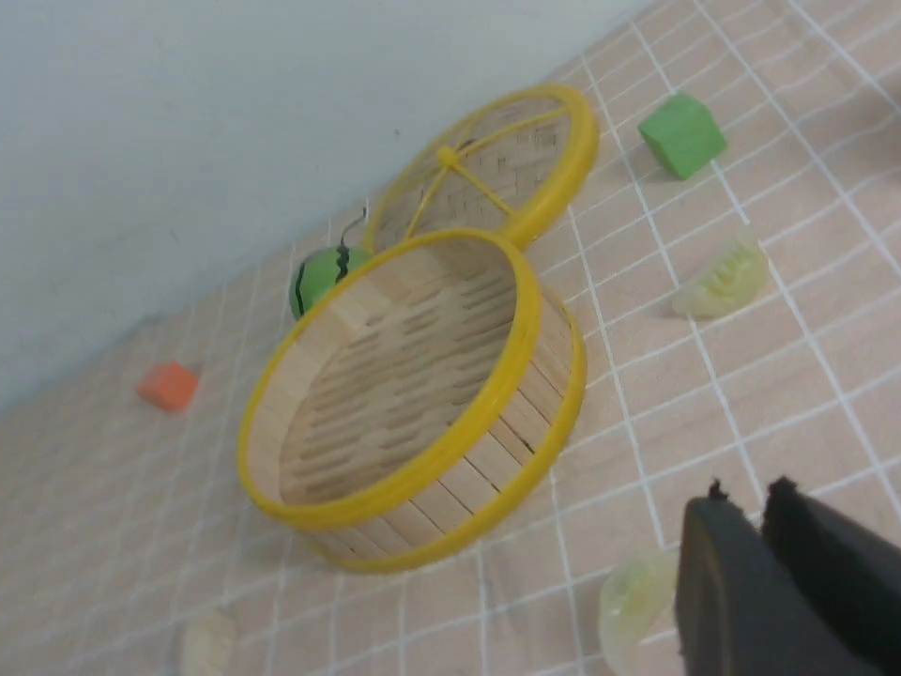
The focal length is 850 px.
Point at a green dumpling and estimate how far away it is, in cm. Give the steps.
Pixel: (631, 600)
Opposite edges: (603, 585), (658, 617)
Size in pixels = √((658 - 603)² + (617 - 585)²) = 64 px
True size ≈ 2.8 cm
Depth = focal length · true size / size in pixels = 850 · 2.8 / 64 = 37.2 cm
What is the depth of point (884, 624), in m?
0.083
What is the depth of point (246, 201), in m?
0.857
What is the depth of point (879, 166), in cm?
45.3
